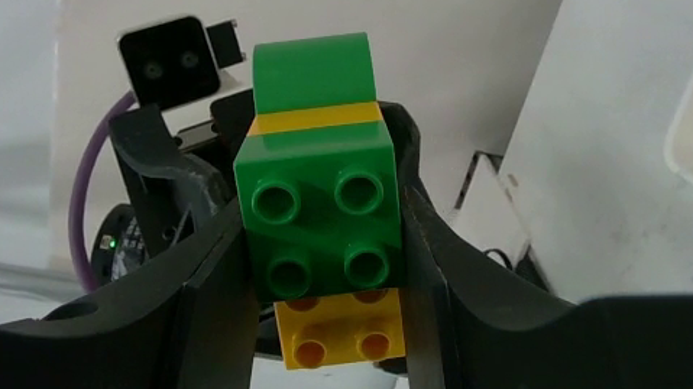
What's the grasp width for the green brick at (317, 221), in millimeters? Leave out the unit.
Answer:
31
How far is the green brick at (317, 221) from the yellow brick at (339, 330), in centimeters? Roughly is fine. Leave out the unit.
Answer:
4
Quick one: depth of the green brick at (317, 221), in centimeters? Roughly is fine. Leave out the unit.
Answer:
12
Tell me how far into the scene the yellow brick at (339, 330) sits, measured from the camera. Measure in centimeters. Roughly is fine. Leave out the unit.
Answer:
14
